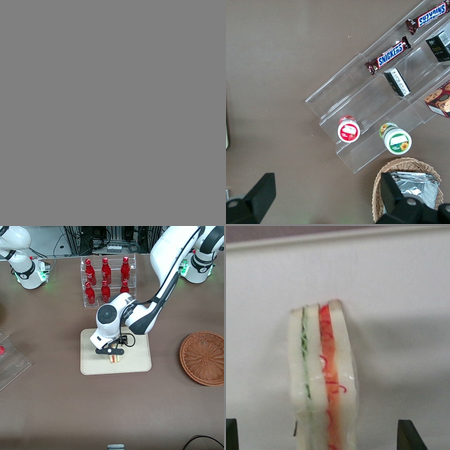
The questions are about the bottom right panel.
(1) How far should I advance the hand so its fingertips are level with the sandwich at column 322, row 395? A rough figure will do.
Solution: 0.03 meters.
